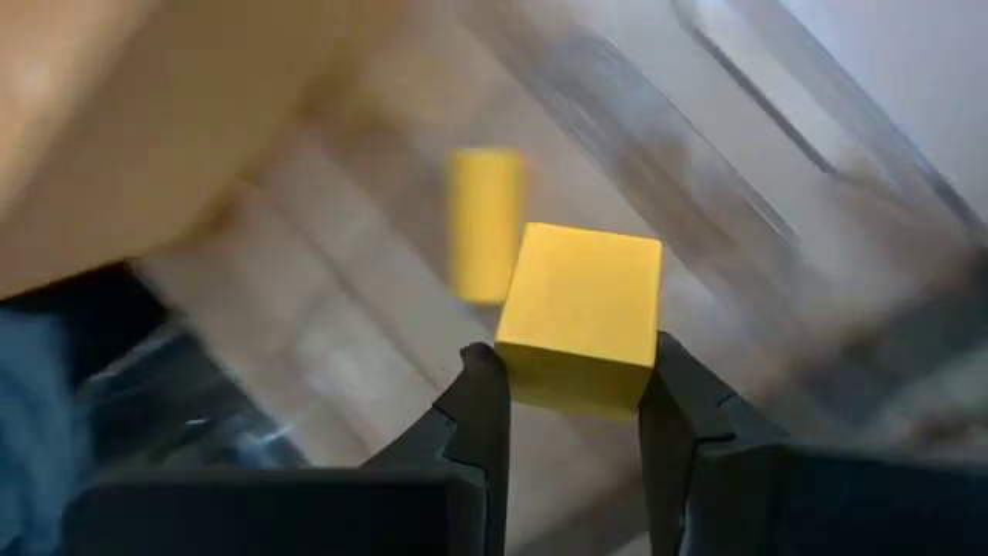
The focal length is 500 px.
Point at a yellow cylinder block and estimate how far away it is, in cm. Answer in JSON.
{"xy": [485, 221], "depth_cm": 21.4}
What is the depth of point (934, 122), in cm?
17.7
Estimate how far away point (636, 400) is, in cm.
7.8
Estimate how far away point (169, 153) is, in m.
0.195
